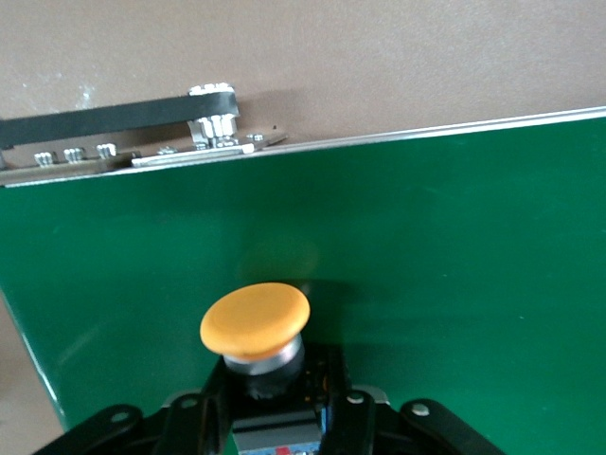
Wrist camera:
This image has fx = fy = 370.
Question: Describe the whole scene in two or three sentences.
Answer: A black gripper reaches over a flat green surface with a metal edge, and a round yellow-orange button cap sits close to it. Along the far edge, a black belt runs around a silver pulley, with several bolts nearby. Beyond that is a plain tan surface.

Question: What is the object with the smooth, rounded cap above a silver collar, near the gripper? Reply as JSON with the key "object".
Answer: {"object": "push button"}

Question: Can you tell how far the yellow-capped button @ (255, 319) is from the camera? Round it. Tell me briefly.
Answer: It's about 13 centimetres away.

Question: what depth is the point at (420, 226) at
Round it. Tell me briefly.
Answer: The point at (420, 226) sits about 13 centimetres away.

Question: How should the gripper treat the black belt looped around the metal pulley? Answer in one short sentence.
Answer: Keep the fingers clear of it, since they could get caught if it moves.

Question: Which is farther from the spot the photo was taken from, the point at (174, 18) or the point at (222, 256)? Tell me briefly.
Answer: The point at (174, 18) is further away.

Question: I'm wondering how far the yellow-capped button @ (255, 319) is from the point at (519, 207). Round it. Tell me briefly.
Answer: That's roughly 10 centimetres.

